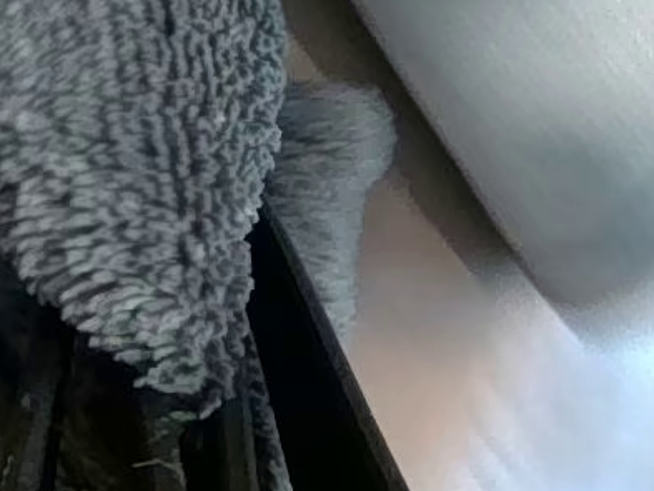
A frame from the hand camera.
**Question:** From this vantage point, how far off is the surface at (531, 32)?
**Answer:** 26.7 centimeters

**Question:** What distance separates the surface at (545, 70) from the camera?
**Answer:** 27.6 centimeters

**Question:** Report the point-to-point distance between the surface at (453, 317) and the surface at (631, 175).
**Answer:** 11.8 centimeters

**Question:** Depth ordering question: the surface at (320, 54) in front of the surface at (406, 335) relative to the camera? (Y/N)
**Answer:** Y

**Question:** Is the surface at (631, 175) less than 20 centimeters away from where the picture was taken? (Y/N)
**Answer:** N

